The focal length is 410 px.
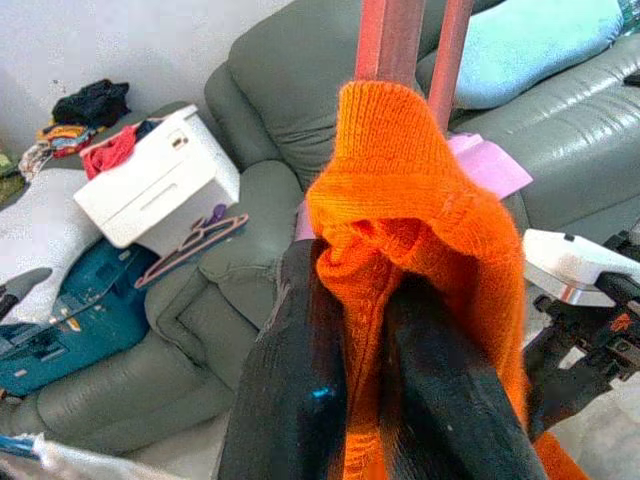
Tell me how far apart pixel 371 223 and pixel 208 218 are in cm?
117.6

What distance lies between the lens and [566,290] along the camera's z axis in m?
0.244

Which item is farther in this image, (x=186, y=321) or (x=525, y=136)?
(x=186, y=321)

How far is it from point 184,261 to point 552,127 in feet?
3.189

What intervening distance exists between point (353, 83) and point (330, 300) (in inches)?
1.42

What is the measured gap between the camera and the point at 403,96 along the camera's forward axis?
6.3 centimetres

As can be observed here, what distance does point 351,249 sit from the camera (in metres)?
0.069

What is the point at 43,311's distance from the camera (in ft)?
3.196

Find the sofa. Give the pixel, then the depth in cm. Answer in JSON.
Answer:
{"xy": [231, 299], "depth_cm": 110.0}

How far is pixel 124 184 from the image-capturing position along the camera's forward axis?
1.087m

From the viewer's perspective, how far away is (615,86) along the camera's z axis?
0.947m

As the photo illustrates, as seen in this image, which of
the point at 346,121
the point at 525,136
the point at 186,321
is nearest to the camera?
the point at 346,121

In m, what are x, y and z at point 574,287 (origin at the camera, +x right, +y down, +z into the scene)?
(0.153, 0.030, 0.242)

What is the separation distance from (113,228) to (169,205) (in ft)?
0.552

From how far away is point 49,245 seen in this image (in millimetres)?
1067

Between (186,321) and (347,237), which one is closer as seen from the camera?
(347,237)

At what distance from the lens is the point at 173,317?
1.099m

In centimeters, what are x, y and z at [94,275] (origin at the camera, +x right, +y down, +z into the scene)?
(-61.3, 9.9, 107.9)
